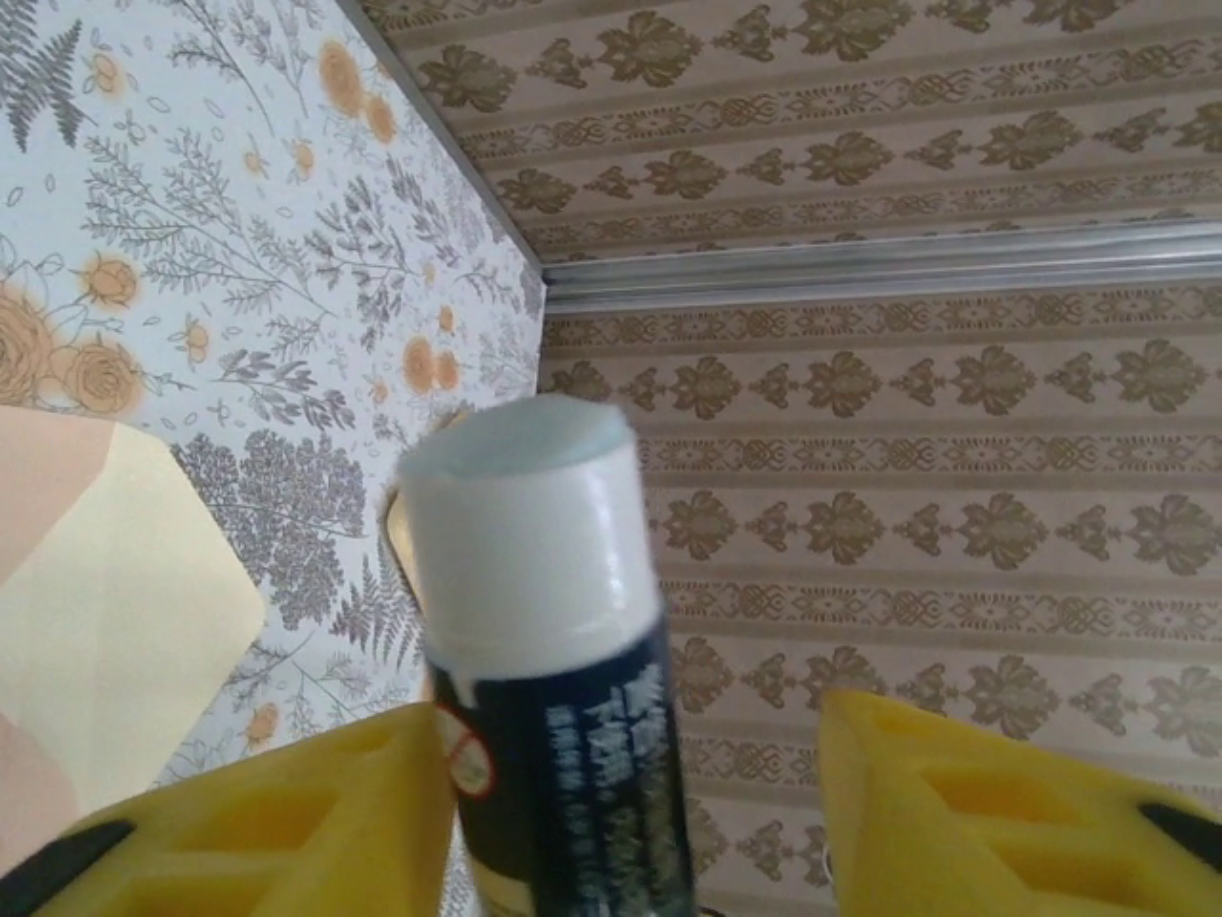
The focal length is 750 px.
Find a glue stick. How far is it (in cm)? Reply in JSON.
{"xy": [545, 629], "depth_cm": 6.5}
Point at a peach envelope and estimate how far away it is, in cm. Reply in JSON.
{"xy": [128, 600], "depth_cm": 30.0}
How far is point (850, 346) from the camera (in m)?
0.734
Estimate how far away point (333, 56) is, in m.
0.429
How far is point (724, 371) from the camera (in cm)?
76.2
